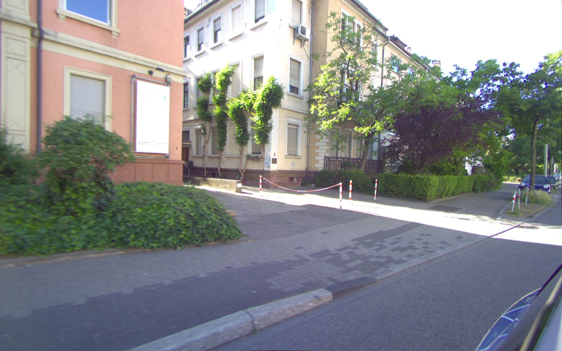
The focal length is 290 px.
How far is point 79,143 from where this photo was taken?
4.64 metres

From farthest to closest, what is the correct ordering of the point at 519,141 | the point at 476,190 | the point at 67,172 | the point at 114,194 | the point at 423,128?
the point at 519,141
the point at 476,190
the point at 423,128
the point at 114,194
the point at 67,172

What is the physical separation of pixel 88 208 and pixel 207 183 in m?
11.1

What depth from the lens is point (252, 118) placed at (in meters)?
17.0

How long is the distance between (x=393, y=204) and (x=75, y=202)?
10561mm

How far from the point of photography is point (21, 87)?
815 cm

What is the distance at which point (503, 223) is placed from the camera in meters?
8.99

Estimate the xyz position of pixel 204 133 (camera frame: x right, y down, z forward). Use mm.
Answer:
(-5231, -2676, 20836)

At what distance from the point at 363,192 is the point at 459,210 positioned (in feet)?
16.4

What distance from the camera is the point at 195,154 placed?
21.9m

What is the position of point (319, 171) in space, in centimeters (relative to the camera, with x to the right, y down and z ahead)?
(252, -4, 1730)

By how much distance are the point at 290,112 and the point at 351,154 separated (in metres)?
5.76

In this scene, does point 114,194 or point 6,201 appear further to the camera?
point 114,194

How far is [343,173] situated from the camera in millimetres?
16085

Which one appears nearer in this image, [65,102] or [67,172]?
[67,172]

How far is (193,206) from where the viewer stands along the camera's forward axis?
214 inches

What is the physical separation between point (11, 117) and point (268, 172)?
10.9 m

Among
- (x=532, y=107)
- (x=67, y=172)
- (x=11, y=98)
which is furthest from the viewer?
(x=532, y=107)

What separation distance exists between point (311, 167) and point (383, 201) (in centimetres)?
667

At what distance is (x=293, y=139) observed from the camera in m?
17.8

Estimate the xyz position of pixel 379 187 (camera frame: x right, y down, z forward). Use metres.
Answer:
(5.72, 0.85, 16.22)

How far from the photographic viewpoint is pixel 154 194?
5.77 m

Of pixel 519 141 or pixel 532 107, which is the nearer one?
pixel 532 107
